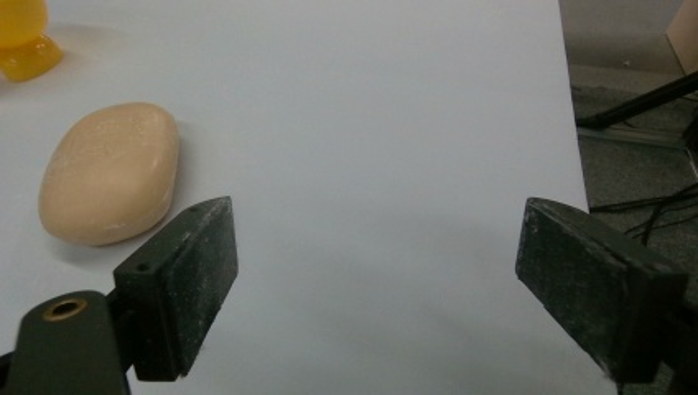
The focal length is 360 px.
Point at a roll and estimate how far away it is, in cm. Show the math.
Location: (111, 183)
Edges: (49, 163), (174, 183)
Apparent size = √((174 − 49)² + (183 − 163)²) = 127 px
Real size ≈ 5.5 cm
Distance from the camera = focal length × real size / apparent size = 360 × 5.5 / 127 = 15.6 cm
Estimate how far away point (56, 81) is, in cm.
27.6
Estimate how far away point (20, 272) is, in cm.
15.1
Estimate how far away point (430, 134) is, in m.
0.19
